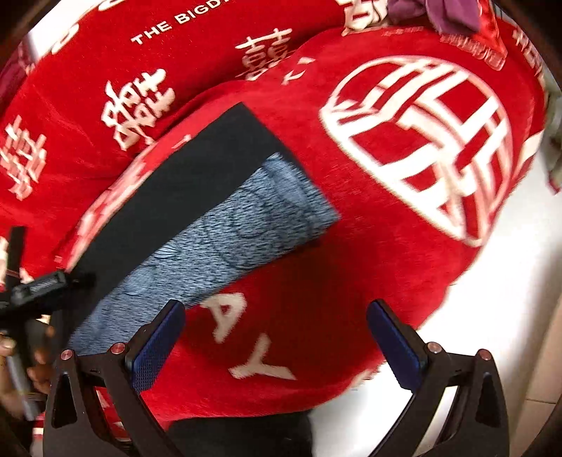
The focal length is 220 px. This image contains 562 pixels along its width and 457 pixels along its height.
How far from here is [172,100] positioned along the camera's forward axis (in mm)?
367

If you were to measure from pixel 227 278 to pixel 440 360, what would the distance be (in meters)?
0.136

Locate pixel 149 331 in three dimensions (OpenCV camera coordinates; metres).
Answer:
(-0.057, 0.042, 0.079)

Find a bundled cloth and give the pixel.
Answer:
[442, 12]

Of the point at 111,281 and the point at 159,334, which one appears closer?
the point at 159,334

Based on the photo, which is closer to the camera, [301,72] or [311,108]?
[311,108]

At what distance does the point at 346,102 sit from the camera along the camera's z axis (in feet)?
0.696

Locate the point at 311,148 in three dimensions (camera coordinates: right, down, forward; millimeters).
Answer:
(33, -84, 186)

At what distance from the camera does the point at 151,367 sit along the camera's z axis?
70 millimetres

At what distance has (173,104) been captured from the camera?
37.7cm

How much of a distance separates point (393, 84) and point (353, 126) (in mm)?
107

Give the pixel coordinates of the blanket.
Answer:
(316, 316)

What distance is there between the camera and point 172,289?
0.152 metres

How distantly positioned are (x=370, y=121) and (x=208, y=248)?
197 millimetres

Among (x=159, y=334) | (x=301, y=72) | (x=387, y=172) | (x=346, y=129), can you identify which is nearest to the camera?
(x=159, y=334)

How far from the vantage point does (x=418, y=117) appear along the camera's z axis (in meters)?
0.166

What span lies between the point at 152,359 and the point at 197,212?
0.114m

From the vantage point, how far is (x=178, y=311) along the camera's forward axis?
0.342 feet

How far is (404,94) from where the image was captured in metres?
0.179
